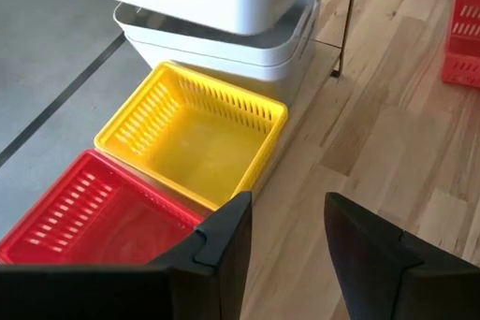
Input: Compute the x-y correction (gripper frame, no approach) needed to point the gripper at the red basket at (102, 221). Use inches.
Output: It's 7.9 inches left and 5.4 inches down.
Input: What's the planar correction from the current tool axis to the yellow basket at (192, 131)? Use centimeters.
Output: It's 10.9 centimeters left and 5.2 centimeters down.
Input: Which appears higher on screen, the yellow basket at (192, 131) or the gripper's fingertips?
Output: In the photo, the yellow basket at (192, 131) appears higher than the gripper's fingertips.
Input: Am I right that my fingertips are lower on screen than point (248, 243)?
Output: No.
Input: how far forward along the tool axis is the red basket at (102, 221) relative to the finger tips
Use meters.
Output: 0.205 meters forward.
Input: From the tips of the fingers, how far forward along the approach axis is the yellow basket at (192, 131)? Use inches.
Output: That'd be 11.3 inches.
